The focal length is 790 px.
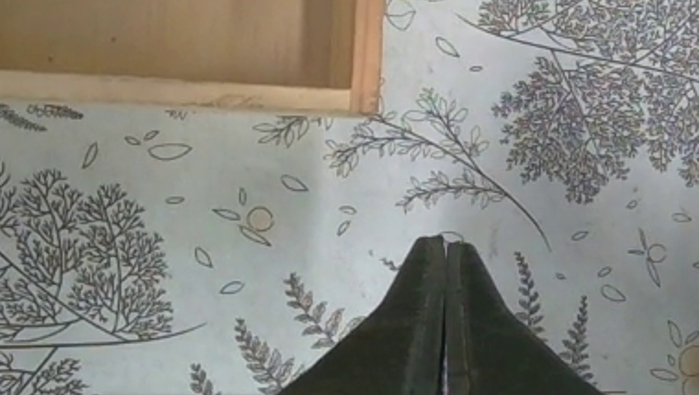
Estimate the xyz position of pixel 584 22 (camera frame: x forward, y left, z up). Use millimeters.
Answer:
(247, -76, 57)

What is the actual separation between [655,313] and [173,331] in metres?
0.155

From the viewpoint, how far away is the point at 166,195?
0.234m

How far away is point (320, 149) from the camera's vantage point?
23.8 centimetres

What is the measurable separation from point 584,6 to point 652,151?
54 millimetres

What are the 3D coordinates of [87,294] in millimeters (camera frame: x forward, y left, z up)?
(233, 71, -27)

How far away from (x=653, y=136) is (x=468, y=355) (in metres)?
0.189

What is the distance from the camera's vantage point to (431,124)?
24.2cm

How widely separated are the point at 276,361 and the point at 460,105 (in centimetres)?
9.5

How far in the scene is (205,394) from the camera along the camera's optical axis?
0.240 m

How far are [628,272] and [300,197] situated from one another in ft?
0.366

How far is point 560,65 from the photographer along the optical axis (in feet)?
0.809

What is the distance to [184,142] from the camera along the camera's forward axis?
0.763ft

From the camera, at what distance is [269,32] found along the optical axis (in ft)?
0.753

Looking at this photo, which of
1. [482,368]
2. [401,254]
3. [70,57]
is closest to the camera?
[482,368]

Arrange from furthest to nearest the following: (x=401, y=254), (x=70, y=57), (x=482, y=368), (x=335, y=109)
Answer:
1. (x=401, y=254)
2. (x=70, y=57)
3. (x=335, y=109)
4. (x=482, y=368)

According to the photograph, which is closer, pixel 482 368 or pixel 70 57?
pixel 482 368

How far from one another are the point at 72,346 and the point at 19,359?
1.4 cm

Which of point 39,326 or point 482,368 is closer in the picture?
point 482,368

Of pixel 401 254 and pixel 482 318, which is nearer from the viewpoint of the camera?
pixel 482 318

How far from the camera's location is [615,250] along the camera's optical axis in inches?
10.05

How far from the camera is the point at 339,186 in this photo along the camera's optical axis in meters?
0.240

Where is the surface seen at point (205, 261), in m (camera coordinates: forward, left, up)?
(0.237, 0.040, -0.018)
